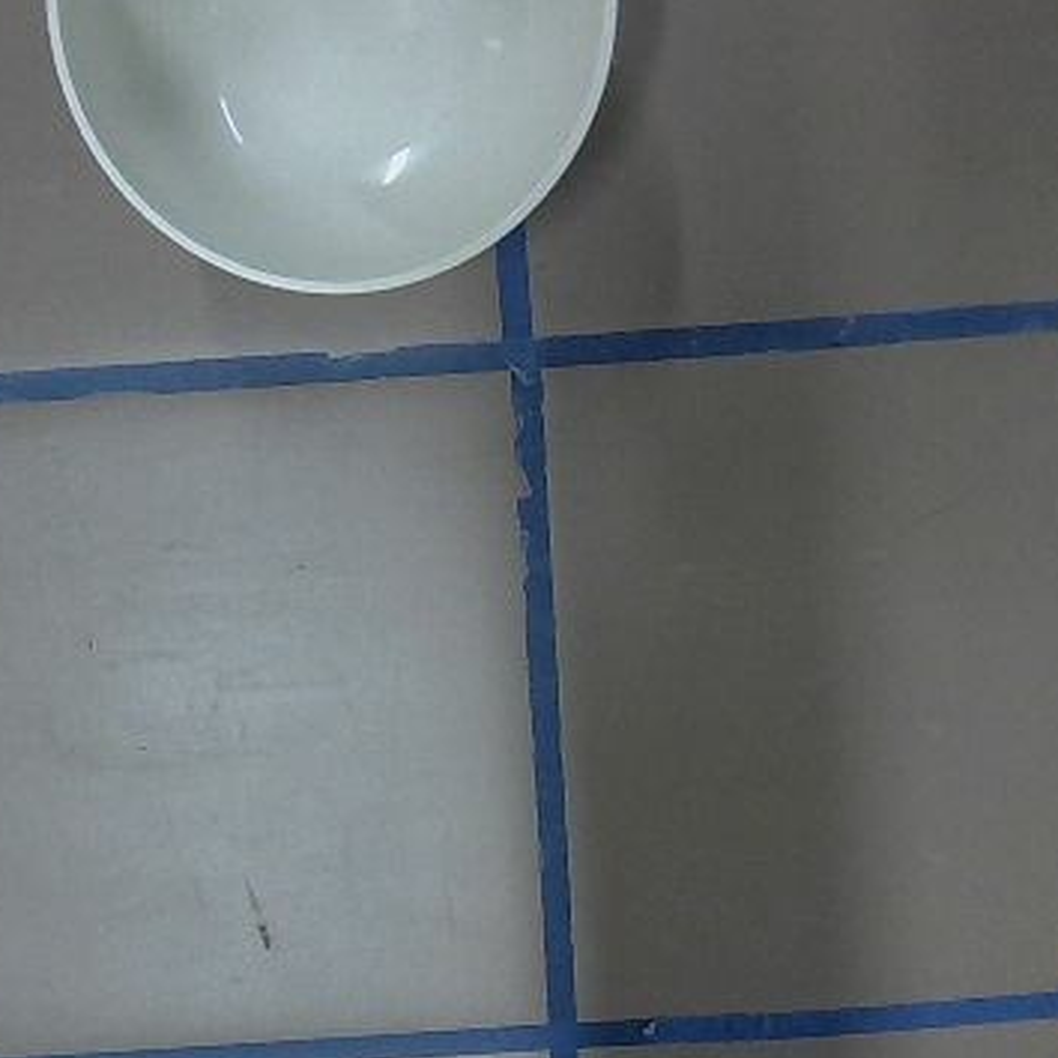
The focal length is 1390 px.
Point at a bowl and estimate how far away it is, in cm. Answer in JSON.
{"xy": [339, 88], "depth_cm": 43.2}
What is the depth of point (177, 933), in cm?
48.4
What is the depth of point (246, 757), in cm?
47.3
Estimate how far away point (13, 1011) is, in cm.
48.9
